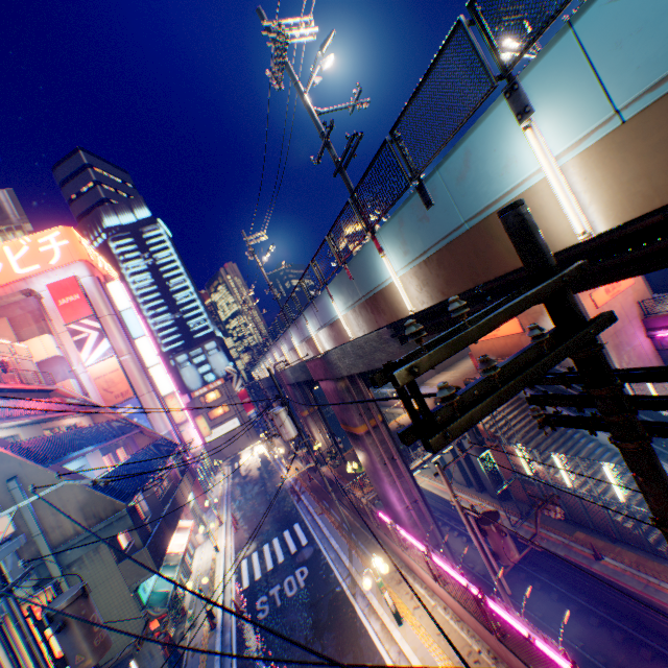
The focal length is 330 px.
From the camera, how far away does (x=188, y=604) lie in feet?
62.5

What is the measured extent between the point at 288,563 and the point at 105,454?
48.4 feet

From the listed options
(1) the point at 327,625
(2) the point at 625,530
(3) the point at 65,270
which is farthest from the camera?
(3) the point at 65,270

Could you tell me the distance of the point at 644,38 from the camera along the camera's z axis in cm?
360

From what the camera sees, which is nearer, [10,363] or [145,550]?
[145,550]

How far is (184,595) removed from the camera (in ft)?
60.6

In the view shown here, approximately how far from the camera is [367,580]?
37.0 ft

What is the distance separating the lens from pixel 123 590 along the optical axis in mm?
13984

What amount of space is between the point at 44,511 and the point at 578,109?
20410mm

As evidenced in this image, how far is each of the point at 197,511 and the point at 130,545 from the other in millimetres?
15172

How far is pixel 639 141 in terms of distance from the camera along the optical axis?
158 inches

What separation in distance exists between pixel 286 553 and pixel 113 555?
9.22 meters

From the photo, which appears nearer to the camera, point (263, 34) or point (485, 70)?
point (485, 70)

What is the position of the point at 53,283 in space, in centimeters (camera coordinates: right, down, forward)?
(-2743, -495, 3269)

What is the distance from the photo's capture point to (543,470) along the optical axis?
1931cm

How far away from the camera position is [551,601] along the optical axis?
17062 millimetres

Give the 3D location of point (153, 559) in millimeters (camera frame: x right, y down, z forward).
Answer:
(-7816, 9810, 14500)

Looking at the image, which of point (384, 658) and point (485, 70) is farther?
point (384, 658)

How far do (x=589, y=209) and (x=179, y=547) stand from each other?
24.8 metres

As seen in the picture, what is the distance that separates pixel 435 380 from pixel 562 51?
36.3 metres

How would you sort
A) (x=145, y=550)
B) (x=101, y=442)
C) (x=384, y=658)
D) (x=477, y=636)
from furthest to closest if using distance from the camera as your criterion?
(x=101, y=442), (x=145, y=550), (x=384, y=658), (x=477, y=636)

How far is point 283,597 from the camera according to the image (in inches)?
631

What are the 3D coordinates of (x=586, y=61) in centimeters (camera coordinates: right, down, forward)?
(308, -333, 408)
